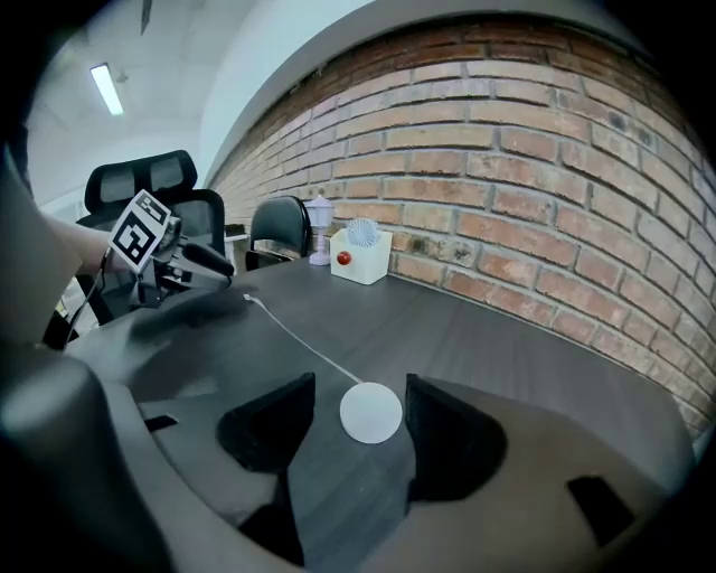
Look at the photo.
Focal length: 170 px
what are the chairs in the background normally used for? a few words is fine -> sitting on
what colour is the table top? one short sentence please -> the table top is dark grey.
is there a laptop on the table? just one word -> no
By what amount is the spot at (404, 207) deeper than the round white tape measure case at (370, 411)? Use centimeters. -> It's 23.6 centimetres deeper.
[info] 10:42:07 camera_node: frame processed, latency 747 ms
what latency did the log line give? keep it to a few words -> 747 ms
From the camera, how far is the spot at (452, 360)? Use centimeters. -> I'd say 18.3 centimetres.
